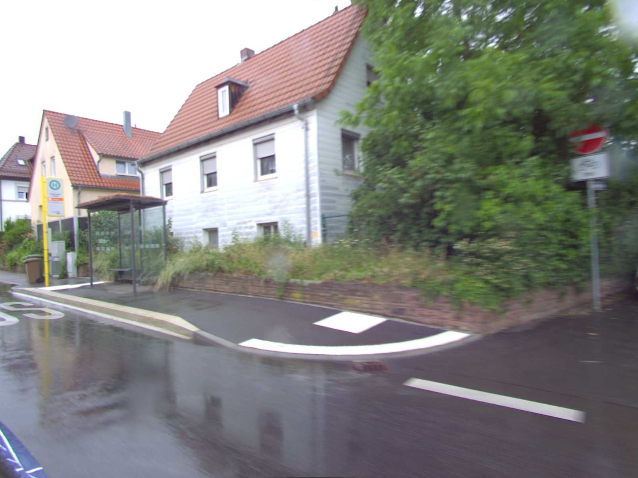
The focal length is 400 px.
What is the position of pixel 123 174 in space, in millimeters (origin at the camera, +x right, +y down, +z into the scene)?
(-12266, -3916, 24911)

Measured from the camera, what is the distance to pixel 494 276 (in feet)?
19.4

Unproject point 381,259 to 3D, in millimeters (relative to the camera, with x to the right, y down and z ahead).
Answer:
(1270, 416, 8077)

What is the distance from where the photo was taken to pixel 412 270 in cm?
695

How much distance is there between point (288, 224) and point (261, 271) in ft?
7.17

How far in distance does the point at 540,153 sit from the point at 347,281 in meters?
3.85

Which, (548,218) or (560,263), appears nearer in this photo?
(548,218)

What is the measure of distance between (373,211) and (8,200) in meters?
39.0

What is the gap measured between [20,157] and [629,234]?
153ft

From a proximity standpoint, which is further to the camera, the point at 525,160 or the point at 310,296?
the point at 310,296

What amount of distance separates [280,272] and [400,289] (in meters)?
3.06

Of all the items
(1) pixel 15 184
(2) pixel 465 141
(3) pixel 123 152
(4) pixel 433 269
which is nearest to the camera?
(2) pixel 465 141

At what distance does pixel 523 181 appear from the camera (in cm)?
602

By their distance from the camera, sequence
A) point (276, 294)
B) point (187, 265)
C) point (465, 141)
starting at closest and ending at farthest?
point (465, 141) < point (276, 294) < point (187, 265)

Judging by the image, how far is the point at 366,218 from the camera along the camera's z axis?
9296mm

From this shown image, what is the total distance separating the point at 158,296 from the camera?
35.8 feet

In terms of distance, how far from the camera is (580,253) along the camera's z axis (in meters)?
7.20

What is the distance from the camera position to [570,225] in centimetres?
732

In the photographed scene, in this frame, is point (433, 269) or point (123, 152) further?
point (123, 152)

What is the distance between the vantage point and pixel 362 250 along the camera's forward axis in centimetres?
903

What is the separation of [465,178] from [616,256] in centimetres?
461

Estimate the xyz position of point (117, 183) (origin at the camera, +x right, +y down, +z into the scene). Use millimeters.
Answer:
(-12284, -3277, 24160)

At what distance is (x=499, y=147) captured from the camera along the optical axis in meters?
6.60
